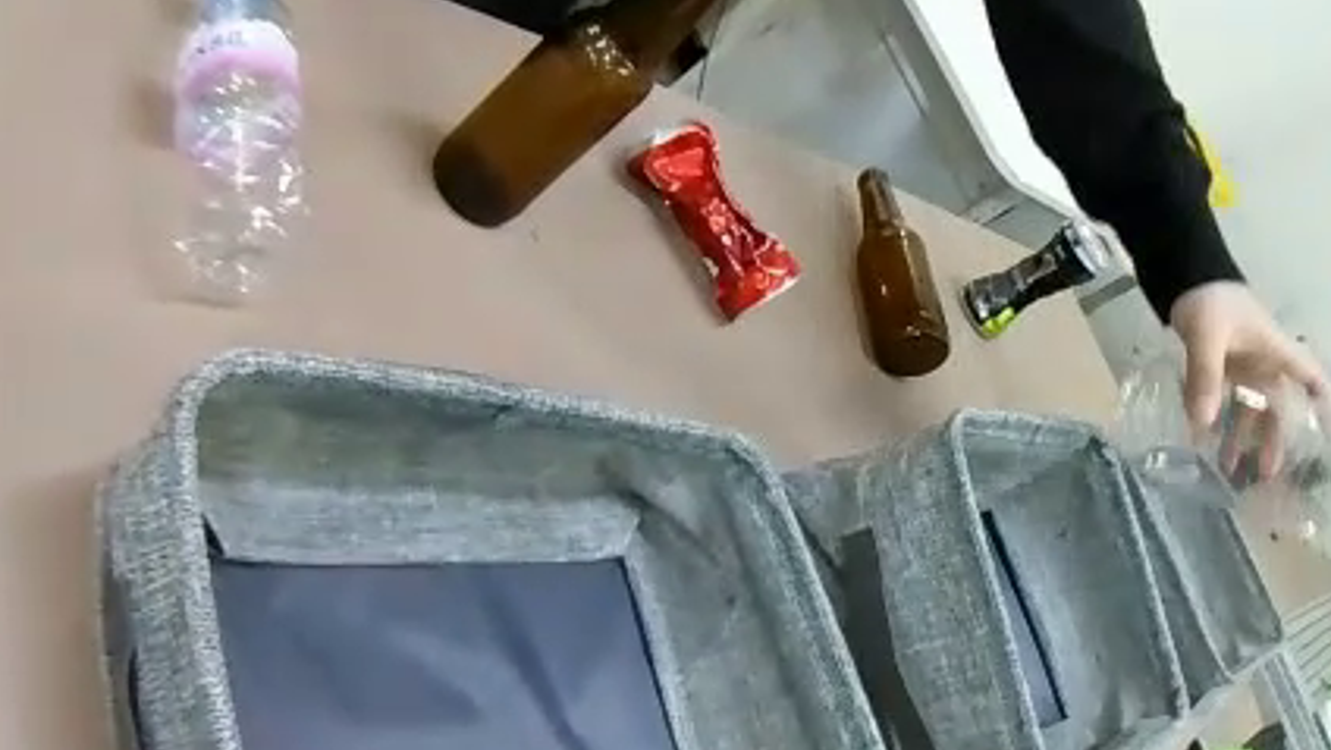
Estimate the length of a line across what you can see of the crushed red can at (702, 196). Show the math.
Real size ≈ 11.9 cm
Endpoints: (662, 132), (767, 299)
Size in pixels = √((767 − 662)² + (299 − 132)²) = 197 px
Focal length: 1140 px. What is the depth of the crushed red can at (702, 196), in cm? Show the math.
Distance = focal length × real size / size in pixels = 1140 × 11.9 / 197 = 68.9 cm
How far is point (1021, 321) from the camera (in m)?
1.131
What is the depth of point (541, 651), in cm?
44.5
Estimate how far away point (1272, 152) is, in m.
3.474
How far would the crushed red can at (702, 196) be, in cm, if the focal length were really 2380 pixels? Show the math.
Distance = focal length × real size / size in pixels = 2380 × 11.9 / 197 = 143.8 cm
